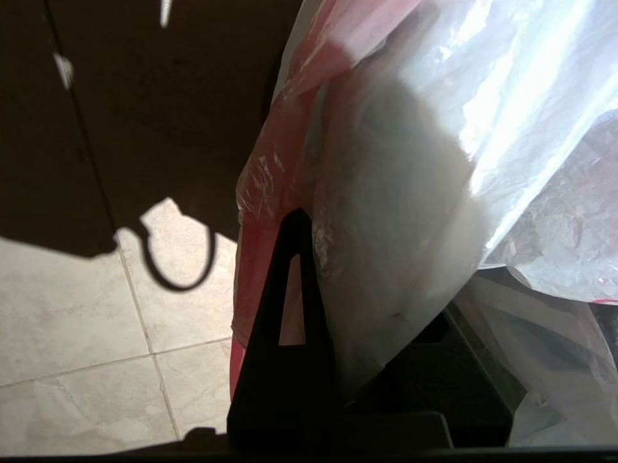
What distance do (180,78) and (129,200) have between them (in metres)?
0.103

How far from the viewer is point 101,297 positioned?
356mm

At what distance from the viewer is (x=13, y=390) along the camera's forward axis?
36.8 centimetres

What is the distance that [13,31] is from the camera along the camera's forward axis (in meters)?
0.269

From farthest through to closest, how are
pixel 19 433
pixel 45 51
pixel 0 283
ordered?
pixel 19 433
pixel 0 283
pixel 45 51

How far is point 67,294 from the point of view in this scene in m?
0.347

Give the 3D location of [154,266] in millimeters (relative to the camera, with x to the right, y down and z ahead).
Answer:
(-135, 30, 358)

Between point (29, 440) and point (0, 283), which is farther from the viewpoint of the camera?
point (29, 440)

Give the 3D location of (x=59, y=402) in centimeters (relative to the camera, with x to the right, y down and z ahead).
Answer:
(-23.8, 16.3, 38.5)

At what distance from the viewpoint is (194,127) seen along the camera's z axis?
1.059 ft

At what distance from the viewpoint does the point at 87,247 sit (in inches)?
13.24

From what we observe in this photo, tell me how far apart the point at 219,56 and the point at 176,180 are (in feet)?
0.330

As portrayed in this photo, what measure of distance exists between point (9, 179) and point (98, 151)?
0.067m

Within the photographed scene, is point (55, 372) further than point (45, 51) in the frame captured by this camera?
Yes

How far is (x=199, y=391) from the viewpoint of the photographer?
0.422 meters

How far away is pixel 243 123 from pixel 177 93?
5.4 centimetres

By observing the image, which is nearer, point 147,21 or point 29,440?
point 147,21

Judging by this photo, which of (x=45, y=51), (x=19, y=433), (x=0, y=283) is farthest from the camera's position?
(x=19, y=433)

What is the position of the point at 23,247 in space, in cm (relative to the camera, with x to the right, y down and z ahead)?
(-22.7, 1.3, 32.3)

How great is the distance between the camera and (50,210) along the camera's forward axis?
0.318 m

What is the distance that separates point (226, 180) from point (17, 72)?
0.161 m

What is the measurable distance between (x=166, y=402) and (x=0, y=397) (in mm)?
147

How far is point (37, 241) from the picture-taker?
1.063 feet
